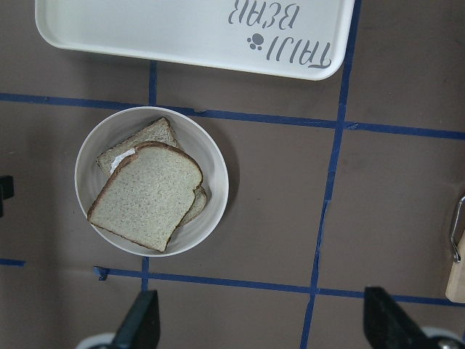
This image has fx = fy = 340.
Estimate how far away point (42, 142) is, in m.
0.45
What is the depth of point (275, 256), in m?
0.48
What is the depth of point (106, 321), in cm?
50.9
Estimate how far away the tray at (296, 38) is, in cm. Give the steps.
Actual span ≈ 36.7 cm
Edge pixels: (45, 39), (346, 39)
Apparent span = 346 - 45 = 301 px
Distance from the camera = focal length * actual span / apparent span = 340 * 36.7 / 301 = 41.5 cm
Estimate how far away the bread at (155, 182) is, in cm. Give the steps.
Actual span ≈ 13.2 cm
Edge pixels: (123, 236), (176, 148)
Apparent span = sqrt((176 - 123)^2 + (236 - 148)^2) = 103 px
Distance from the camera = focal length * actual span / apparent span = 340 * 13.2 / 103 = 43.6 cm
